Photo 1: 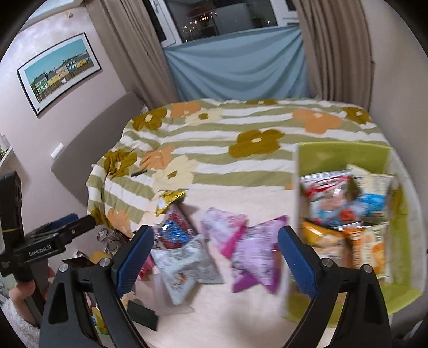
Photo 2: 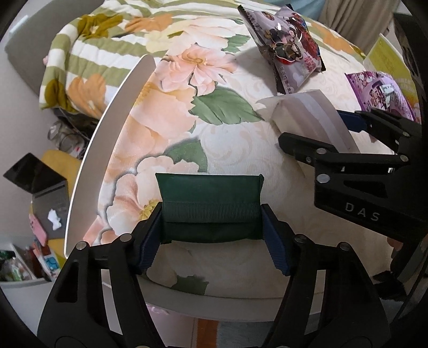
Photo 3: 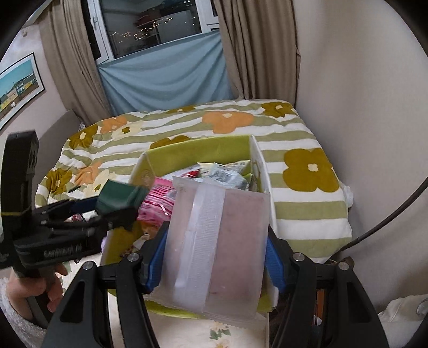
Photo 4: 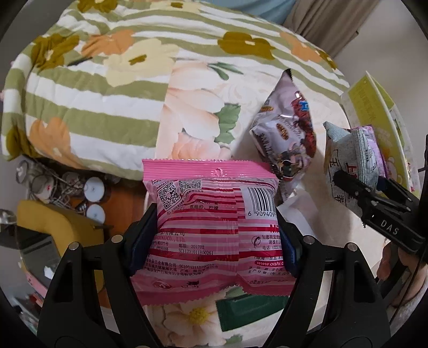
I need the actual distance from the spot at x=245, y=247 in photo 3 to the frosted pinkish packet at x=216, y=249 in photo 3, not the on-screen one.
0.017 m.
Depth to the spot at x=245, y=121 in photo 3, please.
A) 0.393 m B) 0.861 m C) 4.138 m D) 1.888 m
B) 0.861 m
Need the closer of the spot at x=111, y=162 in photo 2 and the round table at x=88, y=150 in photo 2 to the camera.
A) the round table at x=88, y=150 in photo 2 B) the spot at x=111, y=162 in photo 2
A) the round table at x=88, y=150 in photo 2
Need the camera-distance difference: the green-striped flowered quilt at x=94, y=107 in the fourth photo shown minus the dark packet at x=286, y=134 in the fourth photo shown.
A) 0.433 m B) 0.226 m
B) 0.226 m
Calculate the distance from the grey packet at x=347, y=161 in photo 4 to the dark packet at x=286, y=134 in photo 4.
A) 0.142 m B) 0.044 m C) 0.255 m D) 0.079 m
D) 0.079 m
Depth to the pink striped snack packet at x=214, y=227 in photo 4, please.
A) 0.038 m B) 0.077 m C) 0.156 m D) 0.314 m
B) 0.077 m
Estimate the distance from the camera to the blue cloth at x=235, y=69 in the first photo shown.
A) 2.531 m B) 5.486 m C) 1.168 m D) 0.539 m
C) 1.168 m
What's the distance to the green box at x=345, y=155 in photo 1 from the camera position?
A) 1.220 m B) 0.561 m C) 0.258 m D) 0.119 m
C) 0.258 m
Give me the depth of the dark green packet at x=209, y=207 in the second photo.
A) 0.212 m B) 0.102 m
B) 0.102 m
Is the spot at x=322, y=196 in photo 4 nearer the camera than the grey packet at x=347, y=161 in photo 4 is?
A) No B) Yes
A) No
